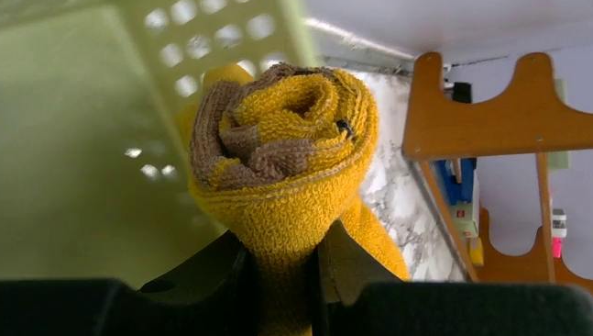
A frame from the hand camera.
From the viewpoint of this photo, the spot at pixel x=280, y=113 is 10.5 cm away.
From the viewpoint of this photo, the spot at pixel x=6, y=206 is 13.4 cm away.
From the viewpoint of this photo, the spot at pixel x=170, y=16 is 16.6 cm away.
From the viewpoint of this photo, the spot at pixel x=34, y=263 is 14.0 cm away.
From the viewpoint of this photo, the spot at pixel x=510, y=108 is 45.6 cm away.
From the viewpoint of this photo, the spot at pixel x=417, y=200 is 55.4 cm away.
